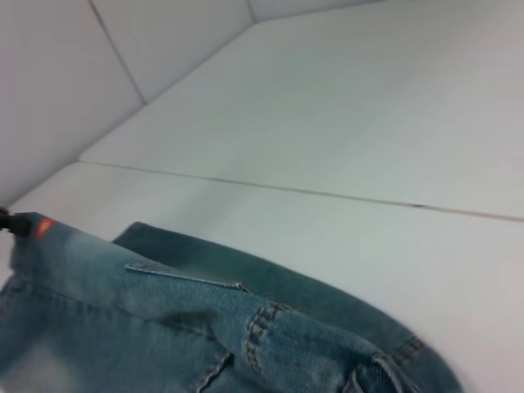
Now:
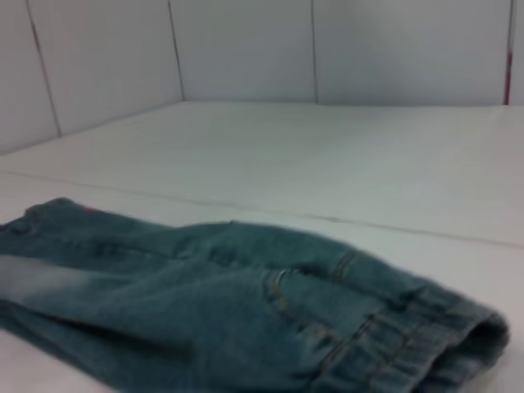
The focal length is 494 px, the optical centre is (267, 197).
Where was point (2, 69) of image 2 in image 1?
[76, 56]
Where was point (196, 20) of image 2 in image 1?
out of view
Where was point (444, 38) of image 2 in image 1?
out of view
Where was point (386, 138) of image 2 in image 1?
[483, 48]
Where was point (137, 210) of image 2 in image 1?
[225, 204]
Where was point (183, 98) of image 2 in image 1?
[255, 20]
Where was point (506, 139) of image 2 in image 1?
out of view
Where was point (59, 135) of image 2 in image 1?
[143, 103]
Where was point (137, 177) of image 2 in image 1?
[221, 153]
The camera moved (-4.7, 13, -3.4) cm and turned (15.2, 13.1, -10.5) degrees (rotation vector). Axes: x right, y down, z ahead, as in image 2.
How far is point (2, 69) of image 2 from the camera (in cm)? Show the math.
In image 1: (76, 56)
Lens distortion: small
Corrected for the turn = (76, 56) rotated by (-15.2, -13.1, 10.5) degrees = (-34, 137)
Shift in y = 137 - 69 = 68 px
Pixels from centre = 137 - 197 = -60 px
Depth = (focal length × move down - pixels from centre × move ahead) / shift = (494 × 13 - (-60) × (-3.4)) / 68 = (6422 - 204) / 68 = 6218 / 68 = 91.4 cm
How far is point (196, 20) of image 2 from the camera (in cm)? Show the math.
In image 1: out of view, so can't triangulate
Depth ≈ 119.1 cm
